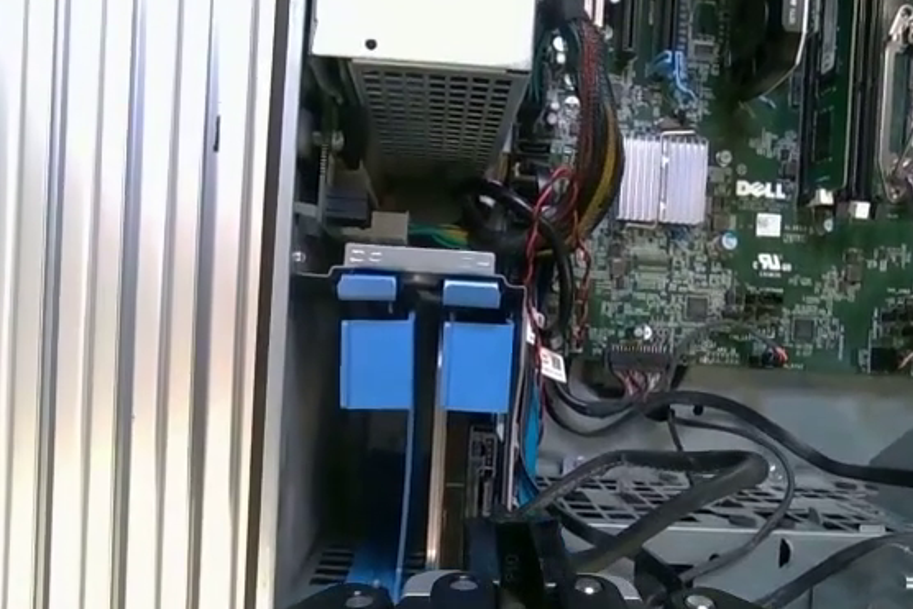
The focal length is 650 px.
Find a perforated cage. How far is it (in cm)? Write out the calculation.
Location: (435, 119)
Edges: (368, 115), (509, 125)
Span in the image = sqrt((509 - 368)^2 + (125 - 115)^2) = 141 px
True span: about 4.9 cm
Depth = focal length * true span / span in the image = 650 * 4.9 / 141 = 22.6 cm
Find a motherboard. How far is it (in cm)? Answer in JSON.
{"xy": [851, 270], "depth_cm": 33.6}
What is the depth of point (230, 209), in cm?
34.1
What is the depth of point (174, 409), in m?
0.338
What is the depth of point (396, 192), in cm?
31.6
